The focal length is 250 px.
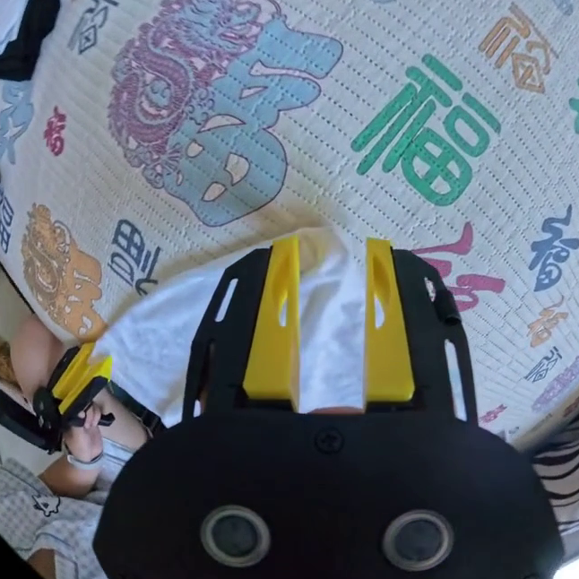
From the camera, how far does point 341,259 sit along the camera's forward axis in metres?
0.216

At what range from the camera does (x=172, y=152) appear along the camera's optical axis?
192 millimetres

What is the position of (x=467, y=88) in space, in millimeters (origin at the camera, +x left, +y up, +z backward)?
(-142, 163, -128)

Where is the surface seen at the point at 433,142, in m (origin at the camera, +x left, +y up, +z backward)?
(-0.114, 0.118, -0.158)

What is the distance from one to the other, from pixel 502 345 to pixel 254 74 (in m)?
0.401

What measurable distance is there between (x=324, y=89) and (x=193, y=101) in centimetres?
11.1

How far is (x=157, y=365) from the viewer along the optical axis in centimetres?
33.6

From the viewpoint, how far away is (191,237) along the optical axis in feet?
0.752

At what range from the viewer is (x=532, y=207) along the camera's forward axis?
0.161 meters

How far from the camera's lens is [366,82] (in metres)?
0.146

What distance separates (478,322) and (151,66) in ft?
1.382

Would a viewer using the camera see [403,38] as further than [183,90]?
No

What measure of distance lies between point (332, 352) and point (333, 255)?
115mm

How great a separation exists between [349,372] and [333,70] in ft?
0.992

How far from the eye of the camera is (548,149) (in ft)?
0.425

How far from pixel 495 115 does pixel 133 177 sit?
340 mm

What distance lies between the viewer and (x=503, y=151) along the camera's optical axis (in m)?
0.146

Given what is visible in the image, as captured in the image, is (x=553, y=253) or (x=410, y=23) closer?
(x=410, y=23)

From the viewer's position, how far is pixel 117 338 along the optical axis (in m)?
0.325

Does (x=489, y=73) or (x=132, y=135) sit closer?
(x=489, y=73)

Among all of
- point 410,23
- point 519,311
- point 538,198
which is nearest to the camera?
point 410,23

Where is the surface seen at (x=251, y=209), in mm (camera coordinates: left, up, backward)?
(34, 67, -208)

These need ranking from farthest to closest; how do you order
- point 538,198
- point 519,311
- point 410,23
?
point 519,311, point 538,198, point 410,23
